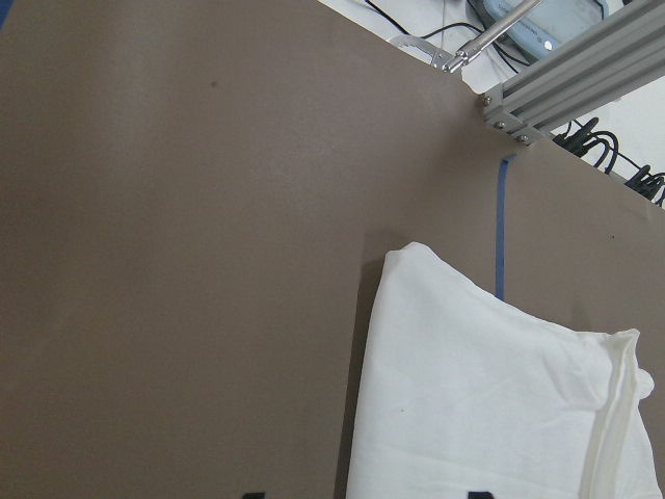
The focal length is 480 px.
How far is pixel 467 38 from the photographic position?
66.7cm

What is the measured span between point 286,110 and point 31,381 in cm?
22.9

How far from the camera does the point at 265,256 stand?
0.311 metres

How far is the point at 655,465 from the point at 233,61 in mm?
544

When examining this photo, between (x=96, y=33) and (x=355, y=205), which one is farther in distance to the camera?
(x=355, y=205)

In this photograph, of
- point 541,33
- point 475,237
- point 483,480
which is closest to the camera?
point 483,480

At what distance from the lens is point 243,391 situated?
0.283 metres

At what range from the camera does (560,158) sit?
1.719 feet

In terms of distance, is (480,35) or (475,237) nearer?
(475,237)

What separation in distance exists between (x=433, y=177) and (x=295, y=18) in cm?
16.8

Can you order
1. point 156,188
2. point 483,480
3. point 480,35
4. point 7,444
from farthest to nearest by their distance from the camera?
point 480,35 → point 483,480 → point 156,188 → point 7,444

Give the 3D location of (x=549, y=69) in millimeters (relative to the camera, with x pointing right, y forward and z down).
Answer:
(183, 408, -155)

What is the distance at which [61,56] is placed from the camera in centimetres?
27.3

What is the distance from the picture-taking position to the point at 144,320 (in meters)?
0.264

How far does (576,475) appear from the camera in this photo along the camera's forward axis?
409 millimetres

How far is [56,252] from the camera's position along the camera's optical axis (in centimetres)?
24.9

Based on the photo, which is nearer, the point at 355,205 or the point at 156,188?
the point at 156,188

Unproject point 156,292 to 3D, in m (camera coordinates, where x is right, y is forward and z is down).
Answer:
(-0.099, 0.270, 0.022)

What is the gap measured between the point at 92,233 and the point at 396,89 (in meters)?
0.271

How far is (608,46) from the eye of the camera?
0.360 meters

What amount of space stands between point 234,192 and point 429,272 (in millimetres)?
155

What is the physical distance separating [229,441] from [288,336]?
7.0 centimetres

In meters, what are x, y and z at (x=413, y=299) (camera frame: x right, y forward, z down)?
(0.058, 0.352, 0.035)
